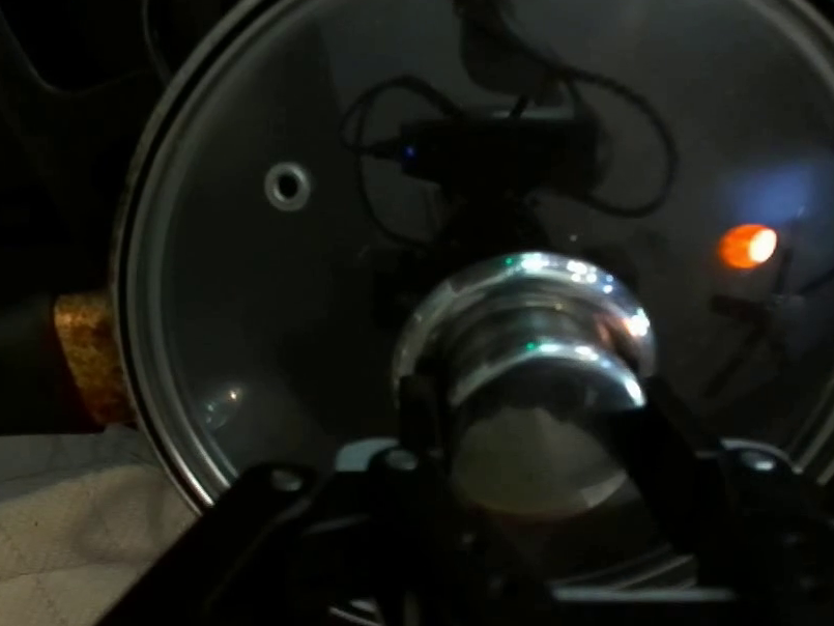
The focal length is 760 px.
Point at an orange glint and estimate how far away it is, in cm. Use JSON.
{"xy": [746, 248], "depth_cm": 18.0}
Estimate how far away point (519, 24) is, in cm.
15.7
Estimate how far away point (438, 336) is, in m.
0.168
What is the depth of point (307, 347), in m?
0.199
